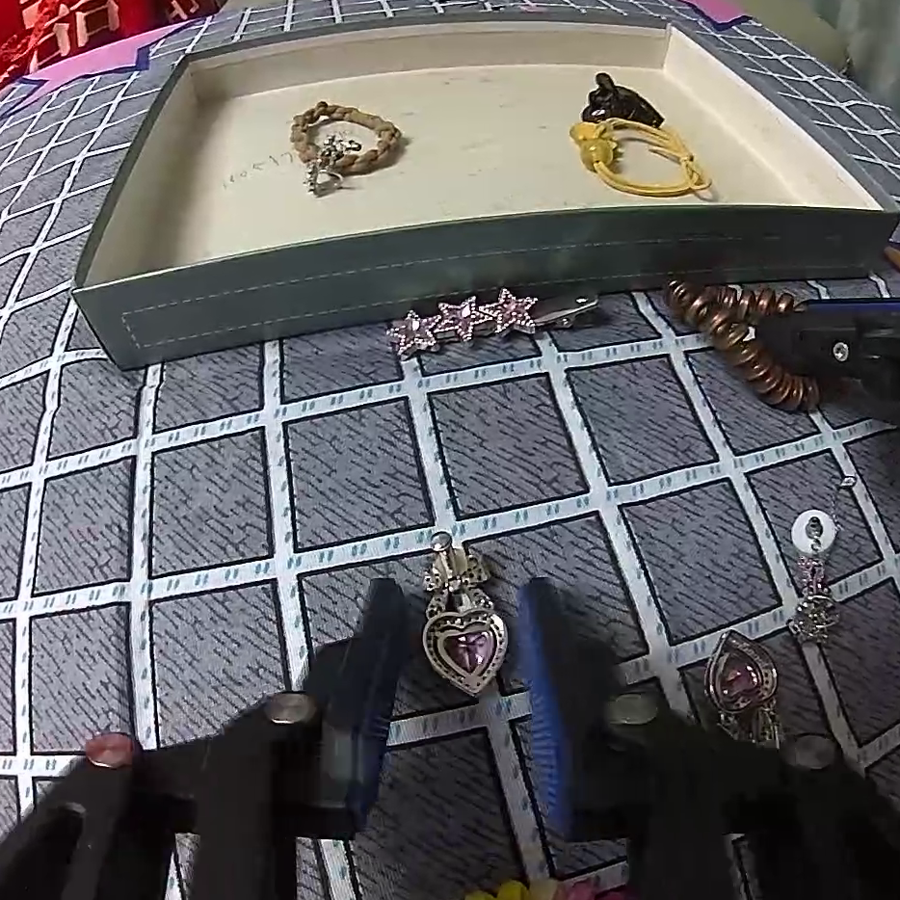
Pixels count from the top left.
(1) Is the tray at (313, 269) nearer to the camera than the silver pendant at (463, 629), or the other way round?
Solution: silver pendant
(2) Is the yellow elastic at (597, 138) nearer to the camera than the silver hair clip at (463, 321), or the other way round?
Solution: silver hair clip
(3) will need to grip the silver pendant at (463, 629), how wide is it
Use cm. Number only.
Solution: 1.6
